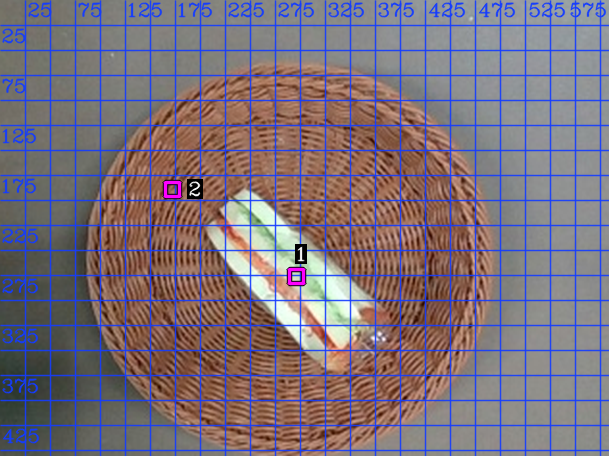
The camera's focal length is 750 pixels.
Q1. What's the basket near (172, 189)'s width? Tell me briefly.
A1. Around 12 inches across.

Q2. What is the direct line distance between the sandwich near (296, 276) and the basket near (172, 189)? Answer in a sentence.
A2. The distance is about 5 inches.

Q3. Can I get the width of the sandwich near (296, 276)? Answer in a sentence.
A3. I'd say 2 inches.

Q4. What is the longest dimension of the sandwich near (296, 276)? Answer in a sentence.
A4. I'd say 6 inches.

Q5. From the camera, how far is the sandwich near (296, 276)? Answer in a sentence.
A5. The depth is 20 inches.

